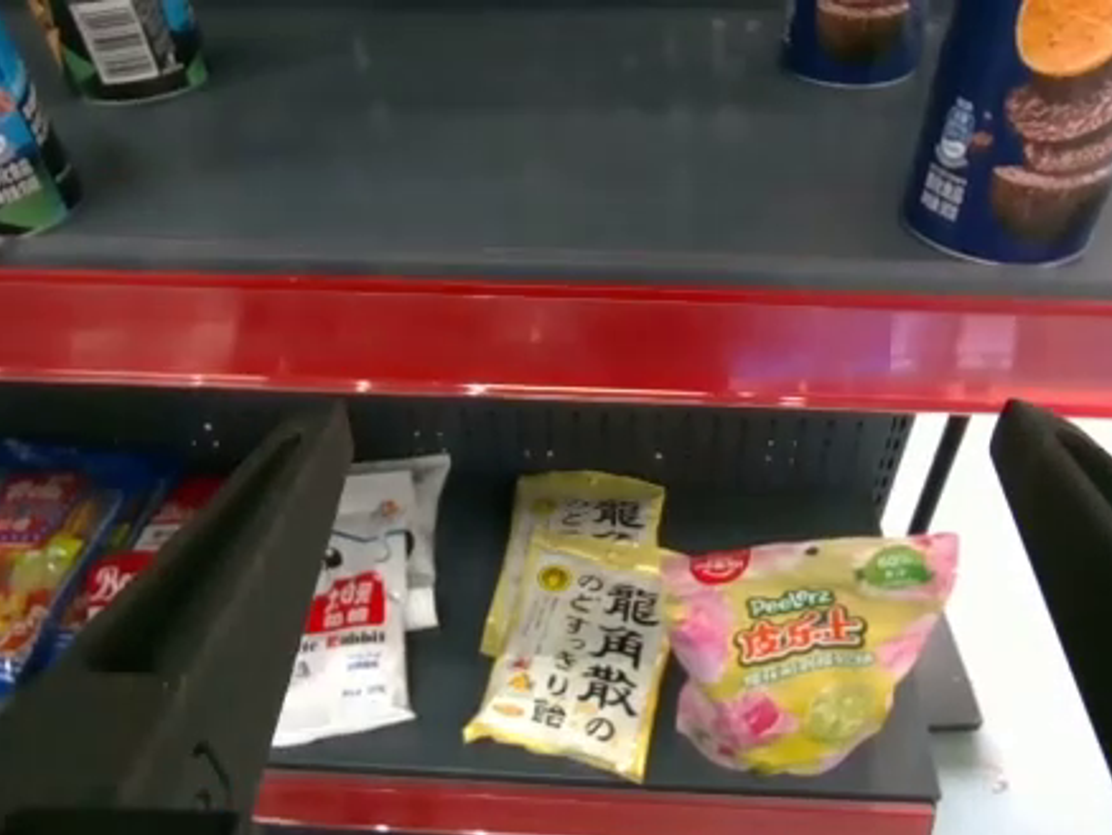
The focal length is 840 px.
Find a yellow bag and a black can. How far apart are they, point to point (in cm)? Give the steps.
Yellow bag: pixel (568, 703), depth ≈ 61.1 cm
Black can: pixel (1049, 62), depth ≈ 23.5 cm
Offset across the image ≈ 32.7 cm
Depth offset = 61.1 − 23.5 = 37.6 cm
Straight-line distance = √(offset across the image² + depth offset²) = √(32.7² + 37.6²) = 49.8 cm
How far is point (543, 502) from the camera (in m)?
0.748
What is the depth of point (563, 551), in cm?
70.3
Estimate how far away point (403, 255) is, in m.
0.285
